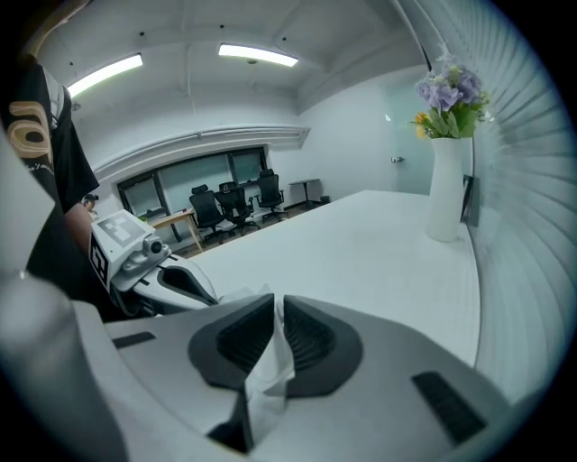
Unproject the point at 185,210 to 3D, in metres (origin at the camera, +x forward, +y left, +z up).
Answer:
(2.140, 1.772, 0.371)

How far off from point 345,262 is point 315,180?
139.17 inches

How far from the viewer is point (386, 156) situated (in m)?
1.932

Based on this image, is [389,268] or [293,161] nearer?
[389,268]

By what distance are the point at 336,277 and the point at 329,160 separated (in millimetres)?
3512

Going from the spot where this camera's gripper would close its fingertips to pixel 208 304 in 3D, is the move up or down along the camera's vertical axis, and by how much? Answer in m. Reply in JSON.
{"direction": "down", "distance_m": 0.037}

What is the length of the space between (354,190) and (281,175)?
75.54 inches

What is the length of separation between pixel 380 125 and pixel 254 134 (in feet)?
8.902

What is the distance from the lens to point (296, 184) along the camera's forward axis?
3785 millimetres

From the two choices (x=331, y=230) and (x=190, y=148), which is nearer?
(x=331, y=230)

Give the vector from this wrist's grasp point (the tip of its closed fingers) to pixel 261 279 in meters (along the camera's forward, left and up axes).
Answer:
(0.160, 0.038, -0.046)

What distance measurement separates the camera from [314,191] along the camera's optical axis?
3.876 metres

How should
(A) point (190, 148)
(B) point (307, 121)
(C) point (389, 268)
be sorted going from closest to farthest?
(C) point (389, 268)
(A) point (190, 148)
(B) point (307, 121)

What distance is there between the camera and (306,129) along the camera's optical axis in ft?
10.198

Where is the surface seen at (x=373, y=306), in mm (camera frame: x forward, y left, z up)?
(157, -130, -107)

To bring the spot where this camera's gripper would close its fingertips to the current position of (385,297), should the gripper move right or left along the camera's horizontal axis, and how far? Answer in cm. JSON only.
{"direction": "right", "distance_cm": 16.1}

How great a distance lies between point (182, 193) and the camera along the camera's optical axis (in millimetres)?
2630

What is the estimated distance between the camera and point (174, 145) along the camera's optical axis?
2093mm

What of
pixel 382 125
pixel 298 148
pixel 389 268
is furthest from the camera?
pixel 298 148

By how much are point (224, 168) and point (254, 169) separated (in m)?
0.798

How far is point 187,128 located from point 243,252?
3.371 metres

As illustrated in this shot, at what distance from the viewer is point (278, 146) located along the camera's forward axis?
129.26 inches

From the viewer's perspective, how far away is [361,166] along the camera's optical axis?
241.3cm

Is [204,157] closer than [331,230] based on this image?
No

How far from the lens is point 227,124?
2471 mm

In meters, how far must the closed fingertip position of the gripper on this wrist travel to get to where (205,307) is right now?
0.100

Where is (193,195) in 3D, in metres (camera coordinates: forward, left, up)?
(2.467, 1.854, 0.742)
